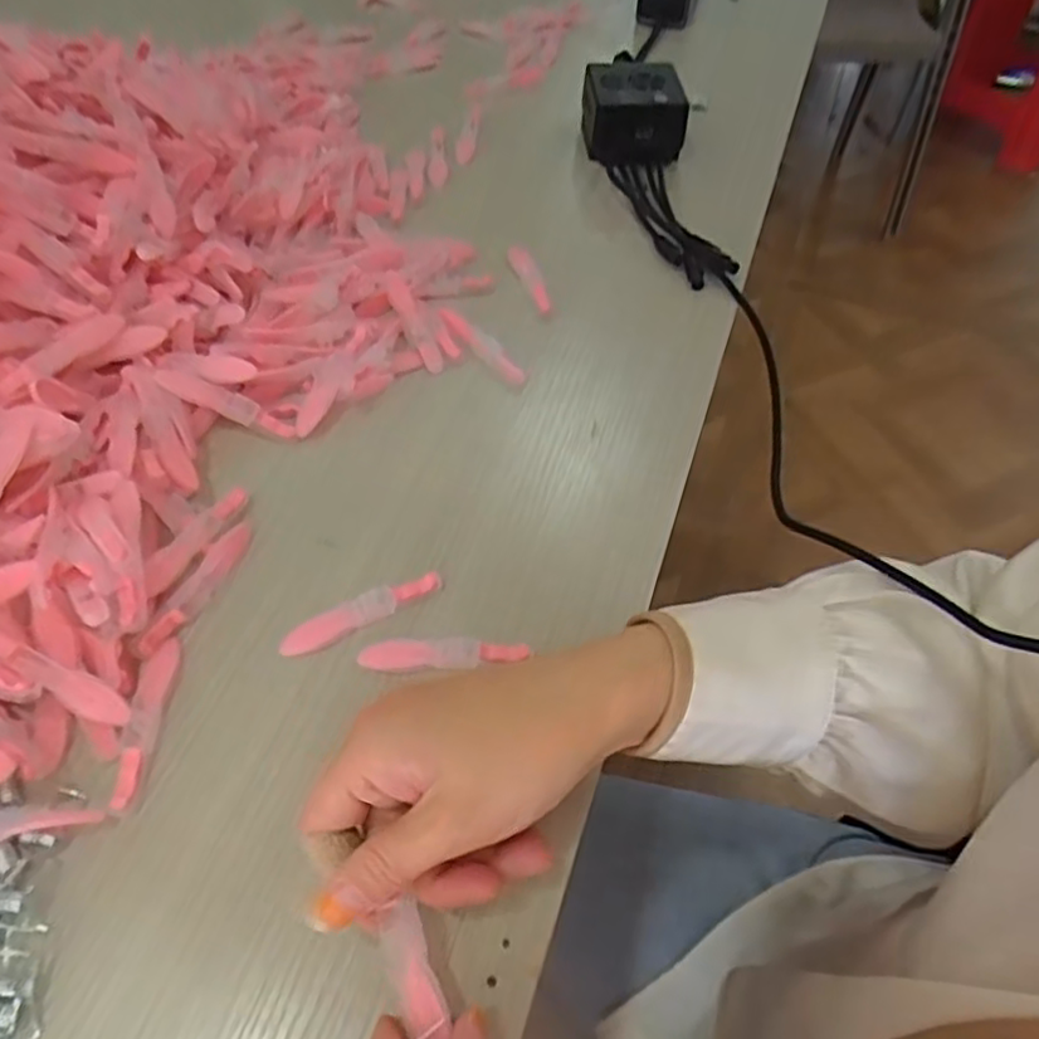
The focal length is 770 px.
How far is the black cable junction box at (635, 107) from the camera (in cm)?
62.6
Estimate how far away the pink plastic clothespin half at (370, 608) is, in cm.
36.3
